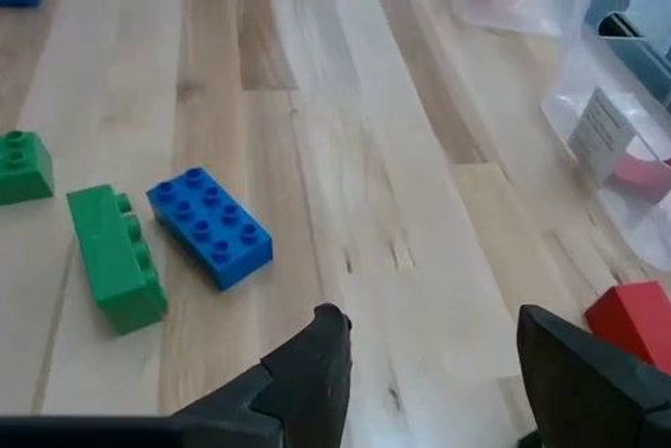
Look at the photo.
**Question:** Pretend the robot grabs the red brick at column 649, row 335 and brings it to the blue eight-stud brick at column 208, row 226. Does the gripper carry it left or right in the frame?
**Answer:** Left.

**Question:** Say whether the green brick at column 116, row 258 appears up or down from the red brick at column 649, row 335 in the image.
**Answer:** Up.

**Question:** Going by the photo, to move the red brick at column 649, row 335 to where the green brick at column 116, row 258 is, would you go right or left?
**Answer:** Left.

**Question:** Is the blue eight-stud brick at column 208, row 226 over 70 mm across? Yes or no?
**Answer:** No.

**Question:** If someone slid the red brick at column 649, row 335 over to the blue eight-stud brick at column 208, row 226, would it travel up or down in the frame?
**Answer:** Up.

